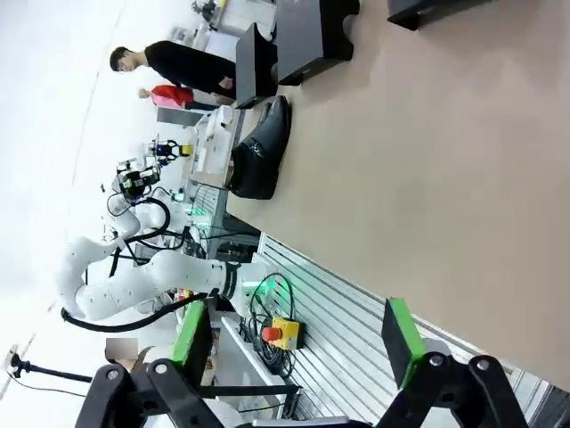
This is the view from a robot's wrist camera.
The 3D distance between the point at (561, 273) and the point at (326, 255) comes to 38.4 cm.
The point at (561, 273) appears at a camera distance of 19.7 cm.
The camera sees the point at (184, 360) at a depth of 9.6 cm.
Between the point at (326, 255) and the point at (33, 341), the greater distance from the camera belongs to the point at (33, 341).
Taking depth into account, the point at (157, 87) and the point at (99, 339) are 375.9 cm apart.
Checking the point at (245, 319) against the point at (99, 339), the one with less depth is the point at (245, 319).
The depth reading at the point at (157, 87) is 452.6 cm.
